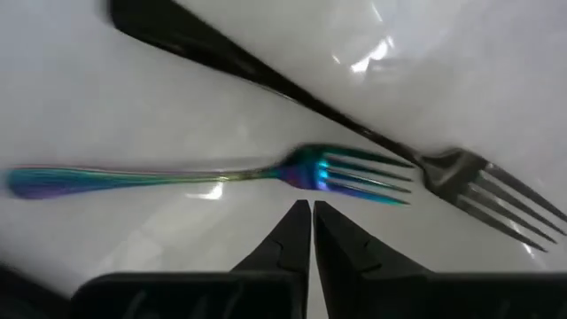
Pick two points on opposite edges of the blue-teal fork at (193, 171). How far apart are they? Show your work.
Physical size ≈ 17.5 cm
Opposite edges: (12, 169), (399, 175)
Size in pixels = √((399 - 12)² + (175 - 169)²) = 387 px
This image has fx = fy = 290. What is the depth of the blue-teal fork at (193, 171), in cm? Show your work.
Depth = focal length · physical size / size in pixels = 290 · 17.5 / 387 = 13.1 cm
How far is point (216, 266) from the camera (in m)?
0.156
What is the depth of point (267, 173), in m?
0.130
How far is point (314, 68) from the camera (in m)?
0.109
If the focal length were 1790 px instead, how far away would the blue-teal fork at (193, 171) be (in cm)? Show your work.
Depth = focal length · physical size / size in pixels = 1790 · 17.5 / 387 = 80.9 cm
